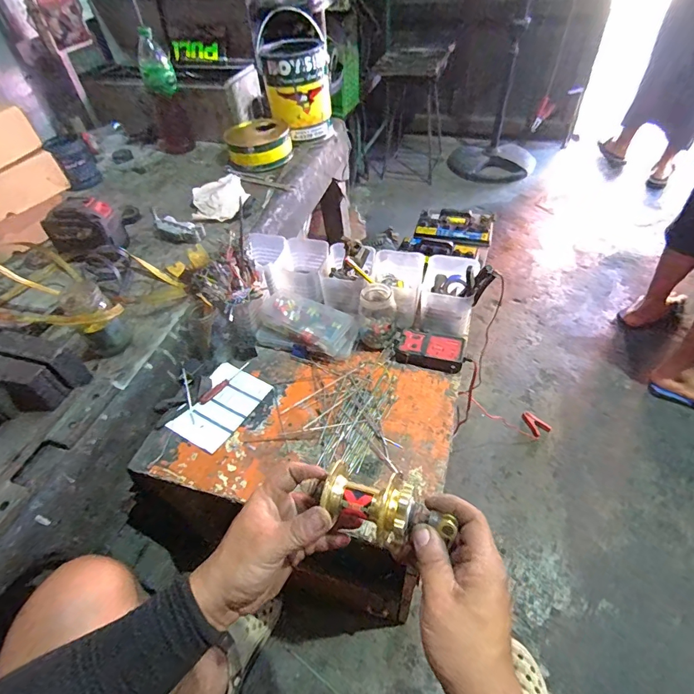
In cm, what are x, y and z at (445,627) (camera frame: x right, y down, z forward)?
(7.4, 20.9, 31.0)

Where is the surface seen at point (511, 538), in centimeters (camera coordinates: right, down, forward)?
(37.5, 43.8, 94.7)

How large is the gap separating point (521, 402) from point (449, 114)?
191.5cm

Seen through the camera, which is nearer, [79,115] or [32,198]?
[32,198]

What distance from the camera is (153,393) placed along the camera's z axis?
0.64 m

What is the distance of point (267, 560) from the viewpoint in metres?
0.36

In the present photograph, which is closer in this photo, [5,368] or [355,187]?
[5,368]

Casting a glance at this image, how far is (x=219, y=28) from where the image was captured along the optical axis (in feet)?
3.79

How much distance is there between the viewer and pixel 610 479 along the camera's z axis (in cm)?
100.8

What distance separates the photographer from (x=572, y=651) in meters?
0.81

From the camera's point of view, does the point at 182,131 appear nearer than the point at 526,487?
No

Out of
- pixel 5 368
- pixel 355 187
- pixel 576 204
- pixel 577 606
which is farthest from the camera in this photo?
pixel 355 187

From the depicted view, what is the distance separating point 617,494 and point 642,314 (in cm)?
61.2

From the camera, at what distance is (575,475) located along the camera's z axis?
102.7cm

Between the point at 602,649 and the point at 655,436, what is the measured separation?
54.2cm

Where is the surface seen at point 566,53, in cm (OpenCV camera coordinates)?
(98.5, -131.8, 186.7)

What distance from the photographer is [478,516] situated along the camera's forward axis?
0.36 meters

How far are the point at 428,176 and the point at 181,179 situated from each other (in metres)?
1.41

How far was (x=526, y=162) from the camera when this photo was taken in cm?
204.6

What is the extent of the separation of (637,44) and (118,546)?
9.335 feet

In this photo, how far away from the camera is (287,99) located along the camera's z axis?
40.30 inches

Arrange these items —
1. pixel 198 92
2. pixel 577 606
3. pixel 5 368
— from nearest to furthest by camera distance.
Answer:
pixel 5 368 < pixel 577 606 < pixel 198 92

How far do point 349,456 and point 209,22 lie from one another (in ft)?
4.03
